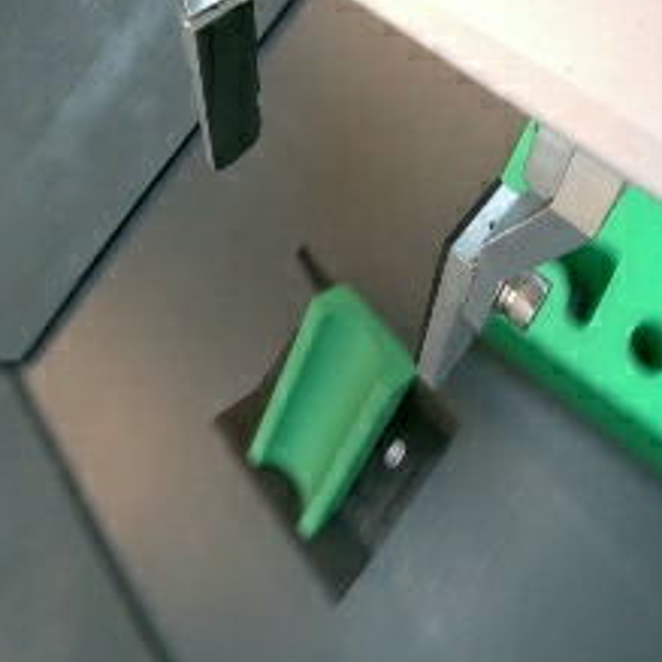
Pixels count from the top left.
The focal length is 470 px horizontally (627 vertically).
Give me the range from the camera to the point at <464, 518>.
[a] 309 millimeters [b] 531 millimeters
a

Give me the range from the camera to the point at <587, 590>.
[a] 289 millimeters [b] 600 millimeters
a

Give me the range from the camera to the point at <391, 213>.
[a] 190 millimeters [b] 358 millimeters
b

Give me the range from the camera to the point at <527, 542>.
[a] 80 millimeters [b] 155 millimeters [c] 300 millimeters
c

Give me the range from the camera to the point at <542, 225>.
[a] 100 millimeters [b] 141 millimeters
a

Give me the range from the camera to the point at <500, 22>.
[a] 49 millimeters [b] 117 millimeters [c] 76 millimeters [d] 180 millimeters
c

